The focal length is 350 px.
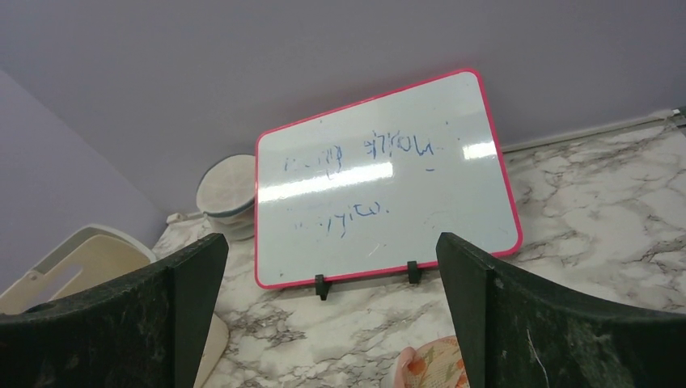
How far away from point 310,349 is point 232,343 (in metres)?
0.15

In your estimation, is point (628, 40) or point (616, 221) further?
point (628, 40)

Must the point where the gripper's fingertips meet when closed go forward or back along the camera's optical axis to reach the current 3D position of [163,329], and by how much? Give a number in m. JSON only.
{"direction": "back", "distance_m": 0.052}

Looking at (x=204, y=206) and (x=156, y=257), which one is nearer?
(x=156, y=257)

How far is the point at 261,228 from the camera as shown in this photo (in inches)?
24.42

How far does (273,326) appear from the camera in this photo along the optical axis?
1.846ft

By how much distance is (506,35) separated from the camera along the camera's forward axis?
52.1 cm

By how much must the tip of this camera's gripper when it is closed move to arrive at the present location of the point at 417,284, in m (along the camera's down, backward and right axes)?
(0.110, -0.358, 0.111)

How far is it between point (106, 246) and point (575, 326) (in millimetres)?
809

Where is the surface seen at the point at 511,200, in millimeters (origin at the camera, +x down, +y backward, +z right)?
(5, -471, 224)

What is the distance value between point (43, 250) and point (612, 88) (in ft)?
3.67

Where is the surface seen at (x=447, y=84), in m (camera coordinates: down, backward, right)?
(-0.179, -0.558, 0.163)

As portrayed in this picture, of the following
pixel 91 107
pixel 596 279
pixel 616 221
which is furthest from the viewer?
pixel 91 107

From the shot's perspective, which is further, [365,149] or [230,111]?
[230,111]

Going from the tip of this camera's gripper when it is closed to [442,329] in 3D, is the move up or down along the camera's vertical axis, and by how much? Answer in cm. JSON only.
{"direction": "down", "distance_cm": 15.1}

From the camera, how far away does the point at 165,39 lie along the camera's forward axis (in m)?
0.62

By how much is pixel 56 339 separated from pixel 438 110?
55.2cm

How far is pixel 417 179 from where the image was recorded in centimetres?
53.1

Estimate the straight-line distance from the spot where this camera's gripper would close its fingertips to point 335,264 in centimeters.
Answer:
40.4

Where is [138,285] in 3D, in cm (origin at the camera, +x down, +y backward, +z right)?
(2.3, -8.8, -5.2)

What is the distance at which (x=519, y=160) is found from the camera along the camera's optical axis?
1.969 ft

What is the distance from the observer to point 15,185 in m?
0.72

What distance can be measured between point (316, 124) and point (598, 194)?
0.45 meters

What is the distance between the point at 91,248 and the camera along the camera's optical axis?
27.01 inches

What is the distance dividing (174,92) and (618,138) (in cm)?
79.9

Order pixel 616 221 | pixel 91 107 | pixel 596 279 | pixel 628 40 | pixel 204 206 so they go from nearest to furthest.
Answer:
pixel 596 279 < pixel 616 221 < pixel 628 40 < pixel 204 206 < pixel 91 107

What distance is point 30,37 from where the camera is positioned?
670 mm
